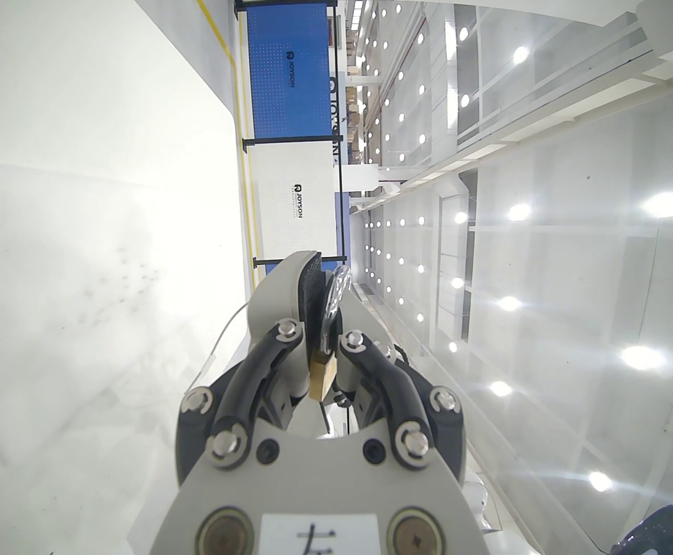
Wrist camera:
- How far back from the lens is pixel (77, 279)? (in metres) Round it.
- Depth: 0.21 m.
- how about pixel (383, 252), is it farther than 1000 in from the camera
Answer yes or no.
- No.
